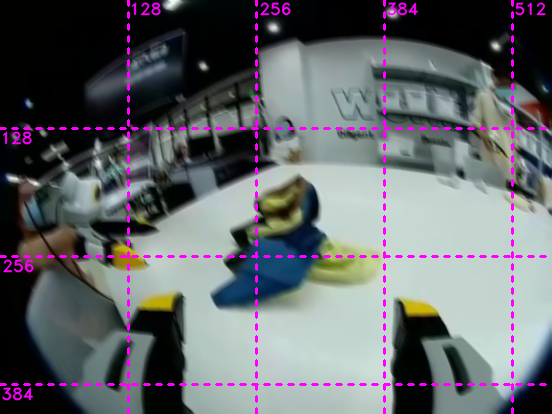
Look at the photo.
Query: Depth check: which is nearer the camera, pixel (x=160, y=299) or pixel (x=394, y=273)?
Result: Comparing pixel (x=160, y=299) and pixel (x=394, y=273), the smaller distance from the camera belongs to pixel (x=160, y=299).
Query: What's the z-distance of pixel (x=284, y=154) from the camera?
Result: In camera coordinates, pixel (x=284, y=154) has a depth of 2.19m.
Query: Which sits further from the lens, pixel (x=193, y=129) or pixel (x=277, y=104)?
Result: Out of pixel (x=277, y=104) and pixel (x=193, y=129), the one further from the camera is pixel (x=193, y=129).
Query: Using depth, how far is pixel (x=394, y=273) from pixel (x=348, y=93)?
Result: Measured in 3D, the distance from pixel (x=394, y=273) to pixel (x=348, y=93) is 2.73m.
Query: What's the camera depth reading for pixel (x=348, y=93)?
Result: The distance from the camera to pixel (x=348, y=93) is 2.09m.
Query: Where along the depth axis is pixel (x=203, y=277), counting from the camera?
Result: From where the picture was taken, pixel (x=203, y=277) is about 0.29m away.
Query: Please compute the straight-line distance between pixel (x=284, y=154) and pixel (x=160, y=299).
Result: A string stretched from pixel (x=284, y=154) to pixel (x=160, y=299) would measure 2.26m.
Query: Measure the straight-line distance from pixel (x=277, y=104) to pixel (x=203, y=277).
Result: From pixel (x=277, y=104) to pixel (x=203, y=277) it is 2.72m.
